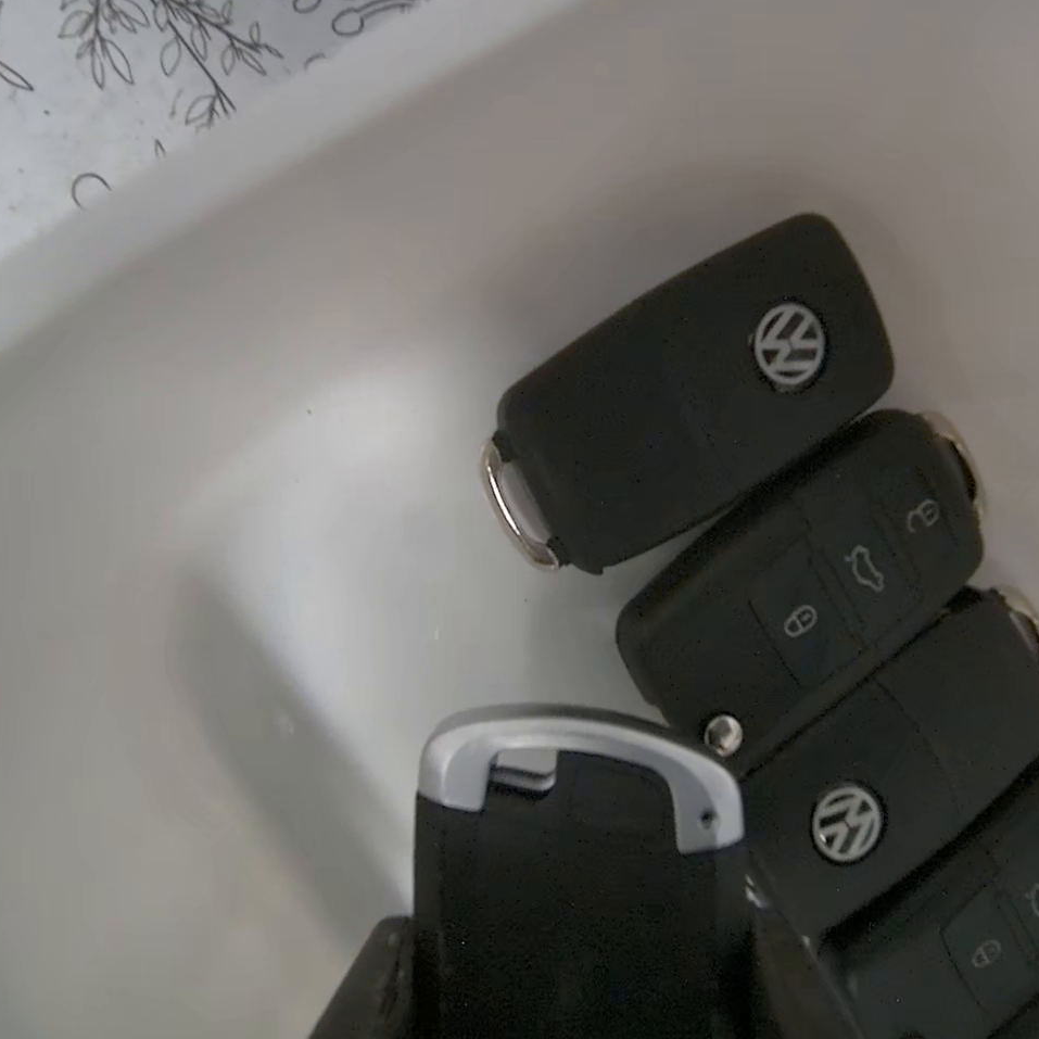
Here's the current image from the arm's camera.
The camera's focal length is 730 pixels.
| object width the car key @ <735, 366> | 3 cm |
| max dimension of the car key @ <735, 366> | 7 cm |
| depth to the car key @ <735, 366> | 11 cm |
